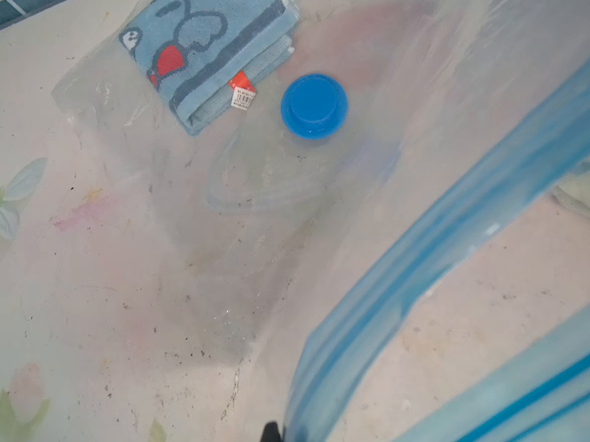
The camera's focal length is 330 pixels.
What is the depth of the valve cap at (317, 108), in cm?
26.0
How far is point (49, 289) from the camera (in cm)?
30.8
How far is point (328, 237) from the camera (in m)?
0.253
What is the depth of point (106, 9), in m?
0.375
